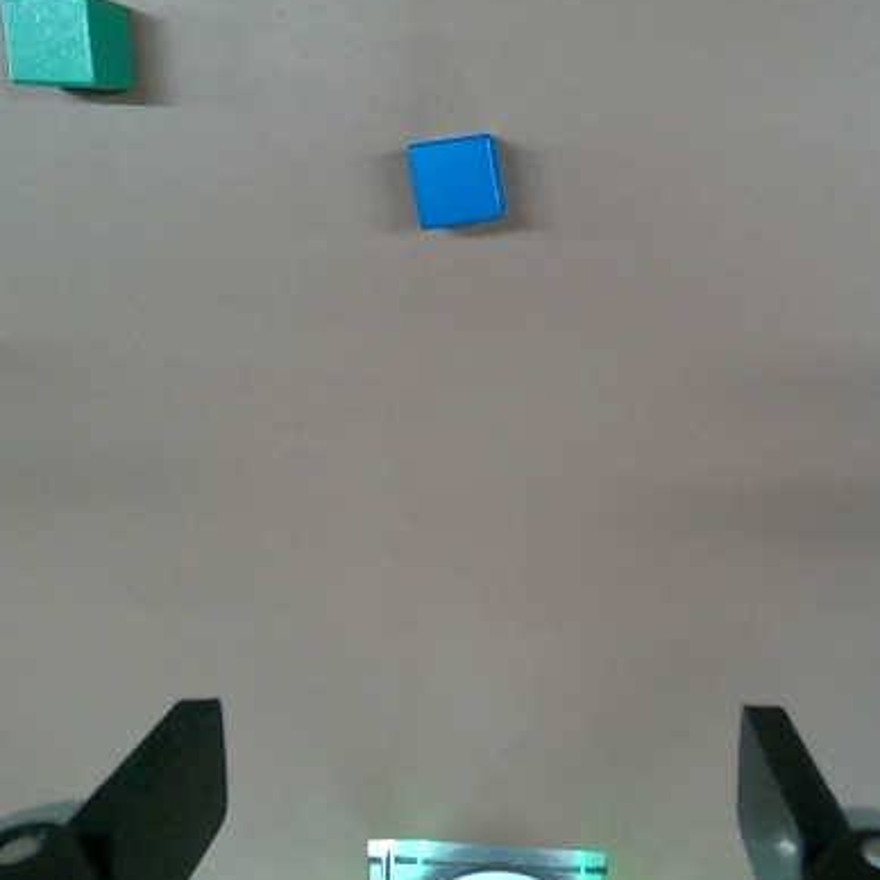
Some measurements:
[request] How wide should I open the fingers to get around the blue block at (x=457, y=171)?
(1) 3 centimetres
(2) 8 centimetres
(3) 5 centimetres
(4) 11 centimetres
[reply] (3)
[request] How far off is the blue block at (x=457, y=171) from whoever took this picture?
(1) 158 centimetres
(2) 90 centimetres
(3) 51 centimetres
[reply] (3)
